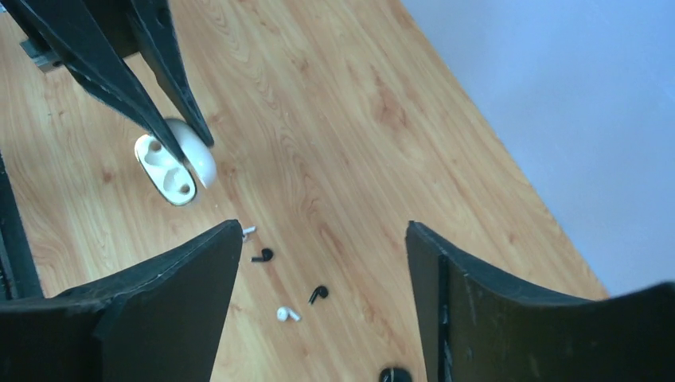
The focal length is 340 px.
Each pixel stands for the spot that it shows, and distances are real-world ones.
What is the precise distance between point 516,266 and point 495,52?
329 millimetres

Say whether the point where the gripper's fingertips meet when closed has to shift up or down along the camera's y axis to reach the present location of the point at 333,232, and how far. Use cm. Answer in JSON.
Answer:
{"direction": "down", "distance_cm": 4.6}

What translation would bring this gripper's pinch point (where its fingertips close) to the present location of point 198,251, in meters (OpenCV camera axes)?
(-0.036, 0.001, -0.043)

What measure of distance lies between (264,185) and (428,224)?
25.6 cm

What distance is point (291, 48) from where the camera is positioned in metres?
0.597

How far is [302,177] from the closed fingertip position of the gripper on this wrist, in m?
0.379

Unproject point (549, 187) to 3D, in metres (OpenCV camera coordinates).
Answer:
(0.341, -0.003, 0.536)

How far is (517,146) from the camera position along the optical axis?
1.830ft

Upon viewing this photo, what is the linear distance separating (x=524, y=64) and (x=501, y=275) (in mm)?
502

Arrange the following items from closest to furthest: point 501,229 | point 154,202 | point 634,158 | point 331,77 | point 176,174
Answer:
point 176,174 < point 634,158 < point 154,202 < point 501,229 < point 331,77

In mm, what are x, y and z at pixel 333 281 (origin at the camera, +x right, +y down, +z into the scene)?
(-1, 130, 480)

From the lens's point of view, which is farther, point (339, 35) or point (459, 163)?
point (339, 35)

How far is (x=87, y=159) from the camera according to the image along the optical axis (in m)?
0.494

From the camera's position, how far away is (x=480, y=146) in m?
0.577

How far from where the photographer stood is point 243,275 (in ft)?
1.539

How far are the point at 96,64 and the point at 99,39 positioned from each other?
0.012m

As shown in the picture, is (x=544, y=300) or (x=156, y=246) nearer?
(x=544, y=300)

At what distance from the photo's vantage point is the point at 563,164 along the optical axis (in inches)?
19.53

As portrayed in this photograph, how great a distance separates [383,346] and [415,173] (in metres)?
0.262

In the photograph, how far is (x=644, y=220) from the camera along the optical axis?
1.403 feet

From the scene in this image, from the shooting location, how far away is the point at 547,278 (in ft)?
1.698

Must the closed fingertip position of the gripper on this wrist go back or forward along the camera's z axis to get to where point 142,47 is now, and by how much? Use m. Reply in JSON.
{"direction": "forward", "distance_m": 0.043}

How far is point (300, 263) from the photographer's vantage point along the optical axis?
19.02 inches

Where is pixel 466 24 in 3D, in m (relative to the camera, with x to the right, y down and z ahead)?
(0.212, -0.265, 0.545)

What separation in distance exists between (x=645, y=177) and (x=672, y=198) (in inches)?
1.32

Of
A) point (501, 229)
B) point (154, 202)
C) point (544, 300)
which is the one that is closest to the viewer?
point (544, 300)

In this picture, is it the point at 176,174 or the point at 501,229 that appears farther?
the point at 501,229
